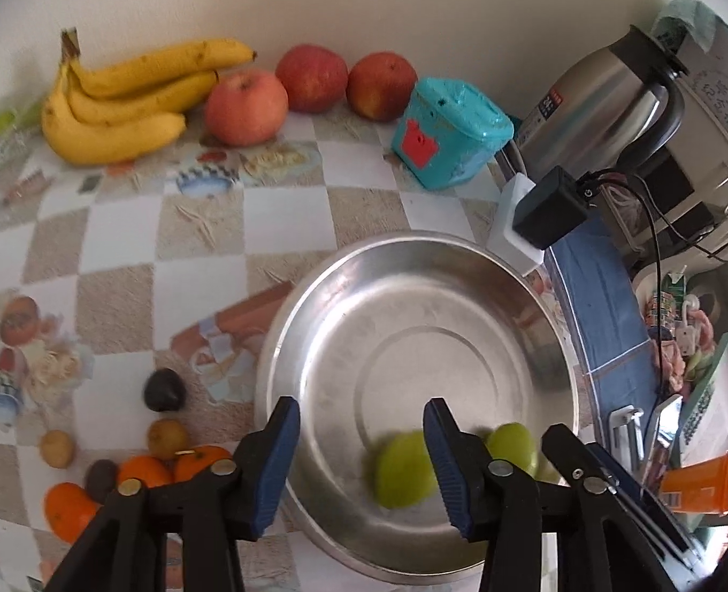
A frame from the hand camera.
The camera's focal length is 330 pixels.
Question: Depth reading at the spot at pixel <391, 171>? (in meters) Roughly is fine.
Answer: 0.29

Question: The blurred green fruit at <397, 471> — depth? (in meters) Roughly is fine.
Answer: 0.17

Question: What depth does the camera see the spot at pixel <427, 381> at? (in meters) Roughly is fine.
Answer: 0.22

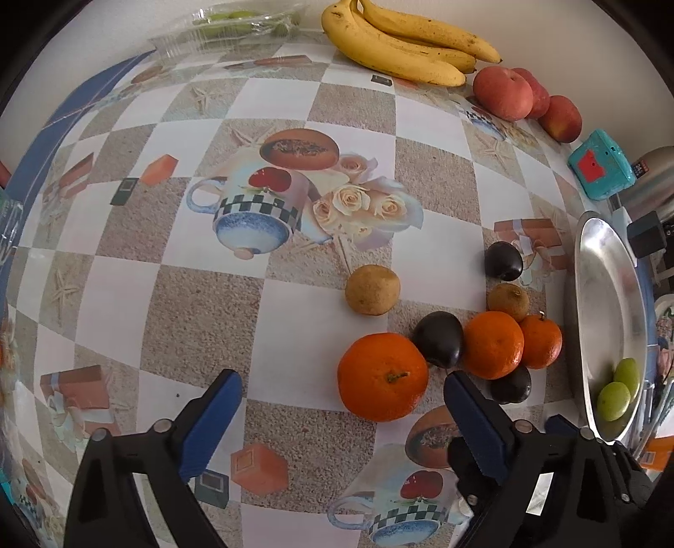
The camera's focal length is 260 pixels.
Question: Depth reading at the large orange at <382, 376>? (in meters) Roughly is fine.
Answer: 0.10

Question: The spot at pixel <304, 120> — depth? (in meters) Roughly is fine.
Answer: 0.16

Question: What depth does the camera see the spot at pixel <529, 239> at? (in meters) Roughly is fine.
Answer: 0.16

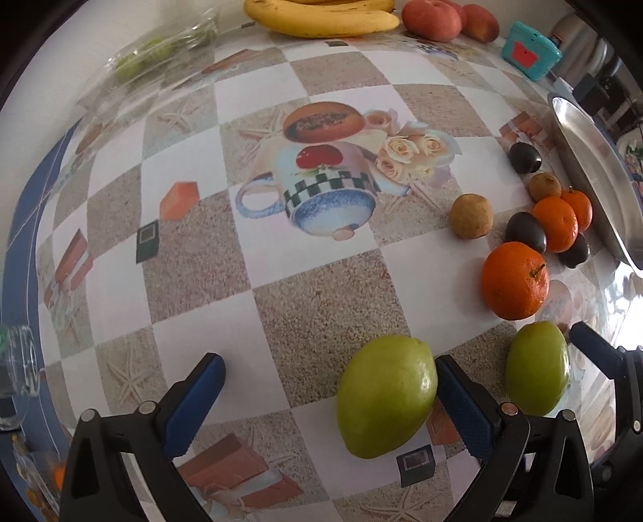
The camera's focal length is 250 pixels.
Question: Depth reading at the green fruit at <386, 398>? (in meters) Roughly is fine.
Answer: 0.08

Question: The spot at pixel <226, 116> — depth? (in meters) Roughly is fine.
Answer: 0.13

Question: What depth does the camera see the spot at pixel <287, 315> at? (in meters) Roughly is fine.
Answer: 0.11

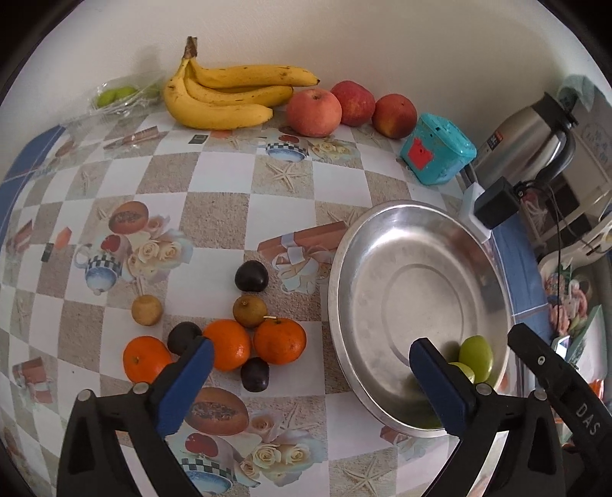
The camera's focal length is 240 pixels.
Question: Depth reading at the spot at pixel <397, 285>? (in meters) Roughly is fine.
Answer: 0.22

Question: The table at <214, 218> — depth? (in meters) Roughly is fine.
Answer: 0.21

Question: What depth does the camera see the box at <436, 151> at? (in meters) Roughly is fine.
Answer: 0.25

